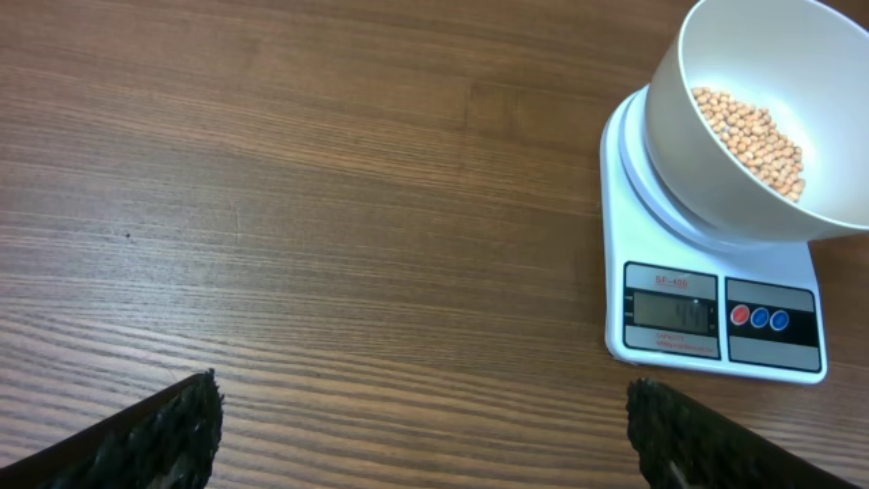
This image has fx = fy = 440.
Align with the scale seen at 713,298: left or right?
right

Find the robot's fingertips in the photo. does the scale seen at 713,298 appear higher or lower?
higher

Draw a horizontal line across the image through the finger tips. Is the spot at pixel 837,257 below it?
no

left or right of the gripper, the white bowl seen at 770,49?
right

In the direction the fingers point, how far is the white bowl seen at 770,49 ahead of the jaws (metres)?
0.262 metres

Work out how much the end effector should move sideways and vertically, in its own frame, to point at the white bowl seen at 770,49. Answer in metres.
right: 0.232 metres; up: 0.061 metres

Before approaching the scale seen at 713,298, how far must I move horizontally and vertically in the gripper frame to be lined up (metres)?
right: 0.181 metres; down: 0.085 metres

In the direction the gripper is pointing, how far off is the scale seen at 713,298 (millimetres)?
171 millimetres

